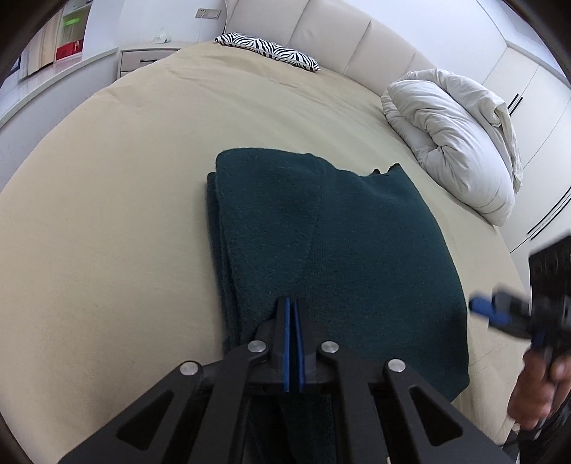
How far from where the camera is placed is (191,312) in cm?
11.0

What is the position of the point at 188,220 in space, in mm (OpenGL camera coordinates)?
(-68, 19, -142)

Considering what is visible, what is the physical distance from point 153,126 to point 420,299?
1.024 ft

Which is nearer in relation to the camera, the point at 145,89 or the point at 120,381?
the point at 120,381

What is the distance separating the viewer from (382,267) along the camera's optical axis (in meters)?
0.150

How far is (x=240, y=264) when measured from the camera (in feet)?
0.379

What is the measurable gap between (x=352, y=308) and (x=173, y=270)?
0.364 feet

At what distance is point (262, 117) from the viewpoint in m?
0.277

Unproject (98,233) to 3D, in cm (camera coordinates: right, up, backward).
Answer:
(-12.5, 0.9, -10.6)

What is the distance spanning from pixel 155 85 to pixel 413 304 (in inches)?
18.42

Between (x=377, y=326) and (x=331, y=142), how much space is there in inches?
11.24

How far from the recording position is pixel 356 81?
1.193m

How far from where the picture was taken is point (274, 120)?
0.936 feet

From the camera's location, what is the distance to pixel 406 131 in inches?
24.95

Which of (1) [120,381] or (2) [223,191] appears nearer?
(1) [120,381]

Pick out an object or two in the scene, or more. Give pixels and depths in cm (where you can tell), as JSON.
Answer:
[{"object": "bunched white duvet", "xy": [453, 143], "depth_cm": 41.8}, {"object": "cream headboard", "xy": [357, 39]}, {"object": "nightstand", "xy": [149, 59]}, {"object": "dark teal garment", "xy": [321, 243], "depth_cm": 13.9}, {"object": "zebra-print pillow", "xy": [267, 50]}, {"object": "beige bed sheet", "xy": [106, 232], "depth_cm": 11.0}]

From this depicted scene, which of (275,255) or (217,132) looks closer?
(275,255)

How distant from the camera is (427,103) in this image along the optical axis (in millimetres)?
471
